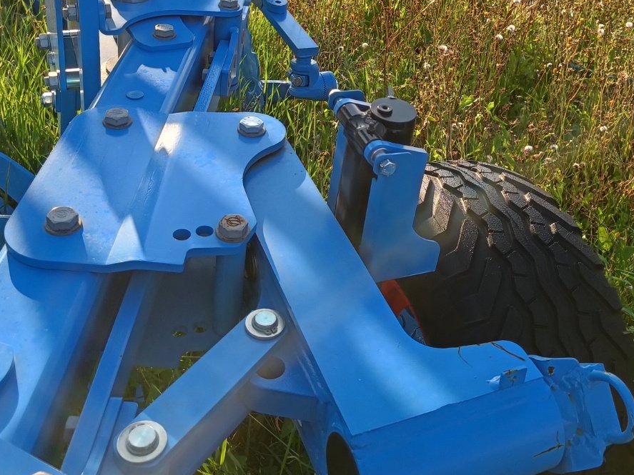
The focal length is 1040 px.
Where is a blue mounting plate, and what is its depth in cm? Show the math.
Position in the image: (141, 191)
Edges: (6, 235), (281, 144)
Span in the image = √((281 - 6)² + (235 - 144)²) = 290 px
Actual span ≈ 43.1 cm
Depth = focal length · actual span / span in the image = 1040 · 43.1 / 290 = 154.6 cm
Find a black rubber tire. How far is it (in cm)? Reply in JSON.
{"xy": [546, 318], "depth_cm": 178.5}
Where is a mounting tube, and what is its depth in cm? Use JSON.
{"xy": [425, 455], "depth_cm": 129.3}
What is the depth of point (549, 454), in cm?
135.8
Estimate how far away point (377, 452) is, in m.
1.277
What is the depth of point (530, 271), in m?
1.808
